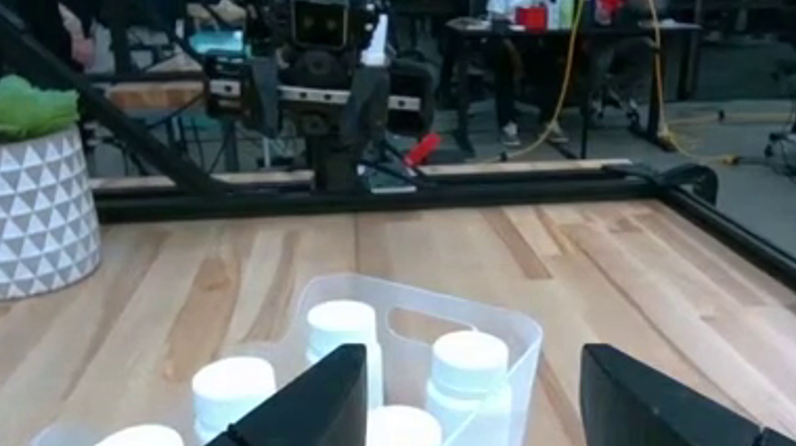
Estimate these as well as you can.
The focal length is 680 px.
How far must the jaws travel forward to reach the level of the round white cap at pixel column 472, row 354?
About 0.188 m, forward only.
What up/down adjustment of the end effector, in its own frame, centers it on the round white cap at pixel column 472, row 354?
Move 0.093 m down.
